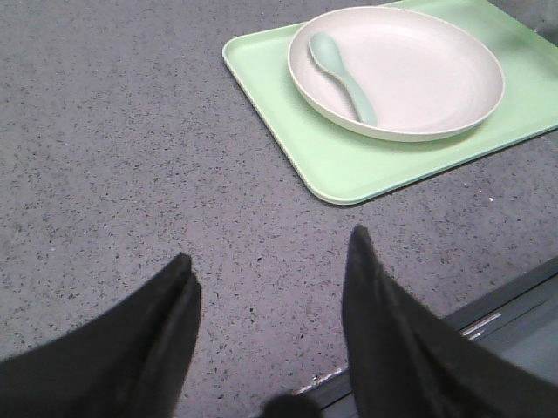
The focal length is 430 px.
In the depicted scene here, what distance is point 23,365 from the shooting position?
0.066 meters

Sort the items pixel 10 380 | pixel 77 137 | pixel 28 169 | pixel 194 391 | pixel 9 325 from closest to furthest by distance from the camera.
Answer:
pixel 10 380 → pixel 194 391 → pixel 9 325 → pixel 28 169 → pixel 77 137

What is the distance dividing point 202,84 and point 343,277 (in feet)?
0.868

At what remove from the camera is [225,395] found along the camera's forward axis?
0.872ft

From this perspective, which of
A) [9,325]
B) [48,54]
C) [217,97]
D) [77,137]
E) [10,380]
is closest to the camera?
[10,380]

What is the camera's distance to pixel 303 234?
13.52 inches

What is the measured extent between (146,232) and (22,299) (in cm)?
9.4

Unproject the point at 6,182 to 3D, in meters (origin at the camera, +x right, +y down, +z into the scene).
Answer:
(-0.233, -0.006, 0.368)

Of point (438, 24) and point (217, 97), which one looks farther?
point (438, 24)

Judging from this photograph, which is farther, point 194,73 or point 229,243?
point 194,73

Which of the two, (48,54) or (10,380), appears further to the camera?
(48,54)

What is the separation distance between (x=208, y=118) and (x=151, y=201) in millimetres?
112

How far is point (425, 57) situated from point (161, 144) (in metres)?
0.317

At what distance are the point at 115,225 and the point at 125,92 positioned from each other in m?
0.171

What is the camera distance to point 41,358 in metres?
0.068

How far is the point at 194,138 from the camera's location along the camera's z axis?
40.9cm

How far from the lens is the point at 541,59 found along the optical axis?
511 mm

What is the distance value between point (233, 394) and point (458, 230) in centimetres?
21.5

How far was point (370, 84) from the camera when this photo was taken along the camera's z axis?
465 mm

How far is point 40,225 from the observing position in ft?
1.117

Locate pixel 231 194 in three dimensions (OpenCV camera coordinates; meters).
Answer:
(-0.042, 0.004, 0.367)

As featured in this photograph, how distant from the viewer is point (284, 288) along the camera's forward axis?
1.026 ft

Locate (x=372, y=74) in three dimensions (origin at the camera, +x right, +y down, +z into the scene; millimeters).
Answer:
(103, -128, 476)
